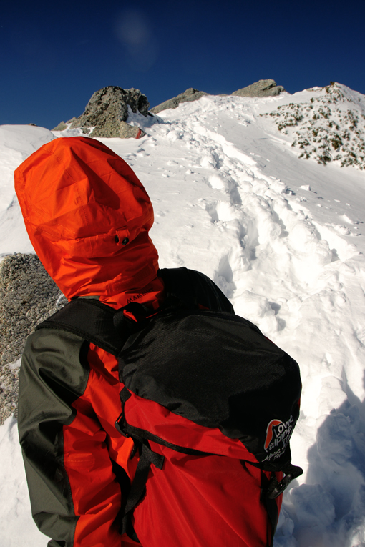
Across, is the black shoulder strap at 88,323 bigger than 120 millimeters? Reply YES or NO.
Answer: NO
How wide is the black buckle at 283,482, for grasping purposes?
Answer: 27 millimeters
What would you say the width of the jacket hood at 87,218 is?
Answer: 222 millimeters
